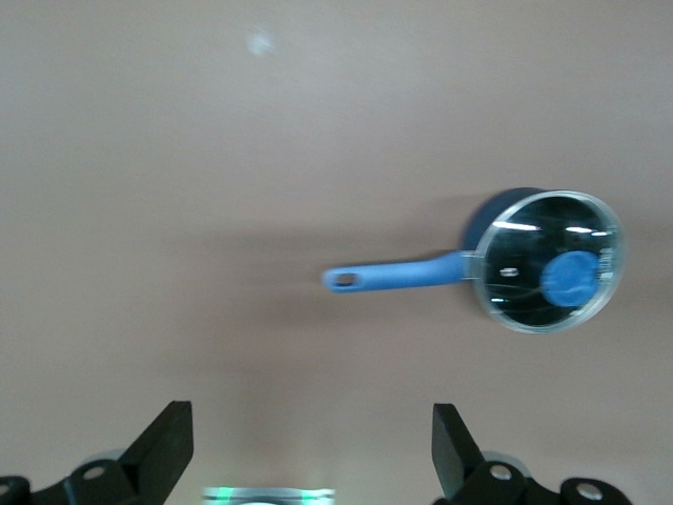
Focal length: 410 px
Verify: the surface at [145, 258] has smaller depth from the camera than the surface at [629, 471]. Yes
Which is farther from the spot the photo was taken from, the surface at [555, 126] or the surface at [412, 433]? The surface at [412, 433]
i need the depth for the surface at [189, 372]
(in m) 0.580 m
What distance is the surface at [239, 368] from the camera at in m? 0.581 m
How far is the surface at [21, 228] from where the picture was taken in m? 0.516 m
Say how far the surface at [629, 471] is from the surface at [21, 228]. (in m) 0.969 m
Between the surface at [555, 126] and the surface at [412, 433], how far is it in m? 0.477 m
